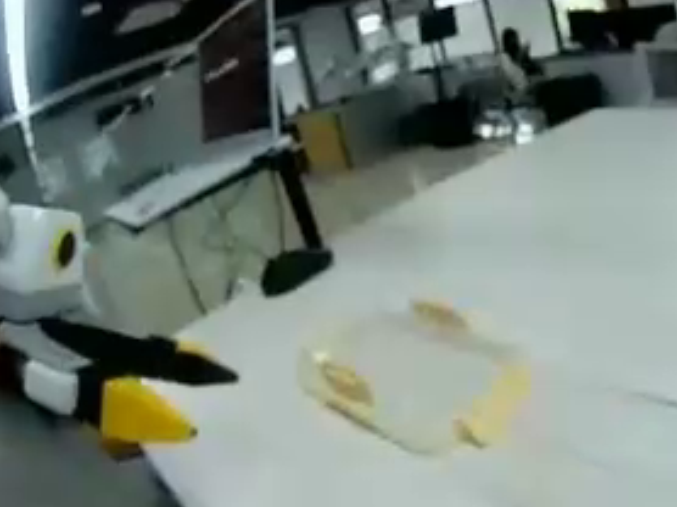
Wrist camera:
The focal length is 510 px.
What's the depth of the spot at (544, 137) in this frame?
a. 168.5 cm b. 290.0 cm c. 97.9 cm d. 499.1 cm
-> c.
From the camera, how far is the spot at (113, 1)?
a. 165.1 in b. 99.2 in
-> a.
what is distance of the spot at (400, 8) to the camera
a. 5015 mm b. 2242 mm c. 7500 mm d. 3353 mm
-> a.
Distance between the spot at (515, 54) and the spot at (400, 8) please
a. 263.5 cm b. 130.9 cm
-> b.
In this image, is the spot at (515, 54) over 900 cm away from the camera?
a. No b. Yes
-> a.
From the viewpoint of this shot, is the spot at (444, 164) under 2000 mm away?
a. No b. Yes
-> a.
